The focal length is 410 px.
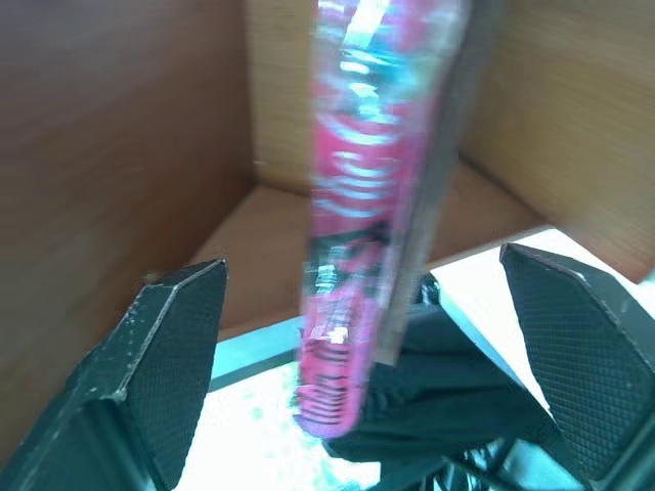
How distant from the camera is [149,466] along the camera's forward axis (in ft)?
0.22

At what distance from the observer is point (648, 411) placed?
0.06m

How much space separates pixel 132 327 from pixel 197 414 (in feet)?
0.09

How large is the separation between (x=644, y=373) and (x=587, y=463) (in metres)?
0.02

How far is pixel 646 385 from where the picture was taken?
0.201 ft

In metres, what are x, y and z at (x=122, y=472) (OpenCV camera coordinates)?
(-0.033, 0.036, 0.064)

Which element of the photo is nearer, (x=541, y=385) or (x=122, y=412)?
(x=122, y=412)

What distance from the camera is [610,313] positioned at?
0.07m

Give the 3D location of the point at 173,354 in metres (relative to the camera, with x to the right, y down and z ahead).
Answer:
(-0.027, 0.019, 0.071)

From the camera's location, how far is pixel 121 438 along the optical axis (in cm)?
6.1

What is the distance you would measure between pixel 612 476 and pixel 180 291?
3.23 inches

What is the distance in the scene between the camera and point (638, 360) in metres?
0.06

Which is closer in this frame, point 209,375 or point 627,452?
point 627,452

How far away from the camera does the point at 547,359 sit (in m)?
0.08

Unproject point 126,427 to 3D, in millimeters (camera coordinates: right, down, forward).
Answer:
(-30, 27, 60)

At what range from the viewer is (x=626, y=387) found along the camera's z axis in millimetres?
63

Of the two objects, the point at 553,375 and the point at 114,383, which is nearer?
the point at 114,383

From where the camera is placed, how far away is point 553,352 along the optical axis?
8.1 cm
